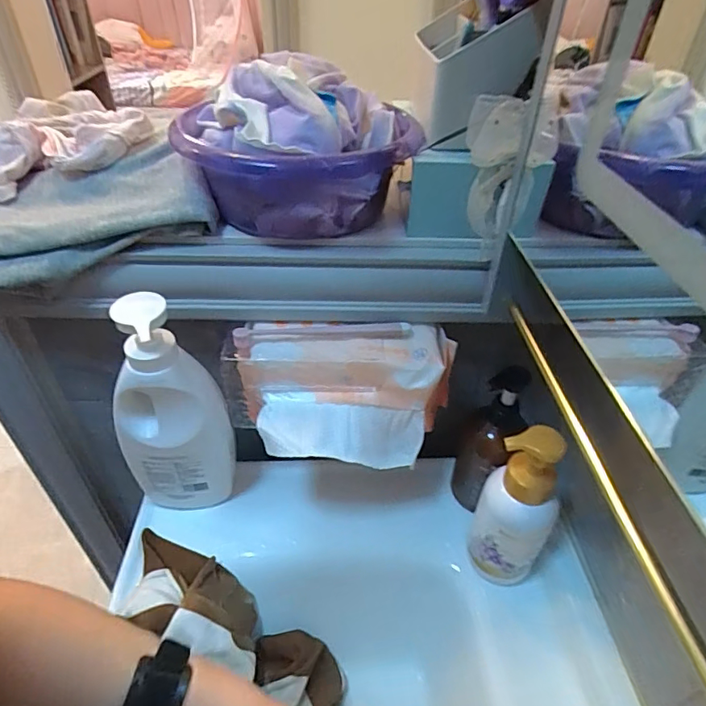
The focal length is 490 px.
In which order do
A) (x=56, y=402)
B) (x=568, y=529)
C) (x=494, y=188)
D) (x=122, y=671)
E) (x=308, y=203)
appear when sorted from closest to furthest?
1. (x=122, y=671)
2. (x=494, y=188)
3. (x=308, y=203)
4. (x=568, y=529)
5. (x=56, y=402)

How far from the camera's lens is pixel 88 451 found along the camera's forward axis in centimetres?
69.7

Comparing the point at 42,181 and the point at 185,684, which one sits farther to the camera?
the point at 42,181

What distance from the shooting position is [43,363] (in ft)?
1.919

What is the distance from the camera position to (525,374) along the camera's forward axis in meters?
0.493

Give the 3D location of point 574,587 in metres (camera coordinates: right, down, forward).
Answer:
(0.235, 0.248, 0.517)

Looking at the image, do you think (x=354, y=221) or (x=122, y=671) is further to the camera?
(x=354, y=221)

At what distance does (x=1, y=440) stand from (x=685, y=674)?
1.978 metres

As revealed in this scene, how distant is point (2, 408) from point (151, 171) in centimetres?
38.1

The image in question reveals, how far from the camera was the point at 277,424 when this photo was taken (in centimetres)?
51.2

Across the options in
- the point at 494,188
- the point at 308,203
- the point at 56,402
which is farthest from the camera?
the point at 56,402

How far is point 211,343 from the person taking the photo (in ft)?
1.878

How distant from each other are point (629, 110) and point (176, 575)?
66.4cm

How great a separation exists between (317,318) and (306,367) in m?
0.060

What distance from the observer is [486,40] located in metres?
0.409

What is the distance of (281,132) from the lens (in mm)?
450

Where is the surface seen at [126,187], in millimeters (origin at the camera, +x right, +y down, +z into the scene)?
(-233, -170, 500)

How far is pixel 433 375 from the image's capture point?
1.678ft

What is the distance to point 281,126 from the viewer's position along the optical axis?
45.7 centimetres

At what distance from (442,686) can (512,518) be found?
0.817 feet

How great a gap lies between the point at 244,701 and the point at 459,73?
522 mm

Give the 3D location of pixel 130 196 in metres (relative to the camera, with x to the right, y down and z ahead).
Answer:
(-0.225, -0.159, 0.493)
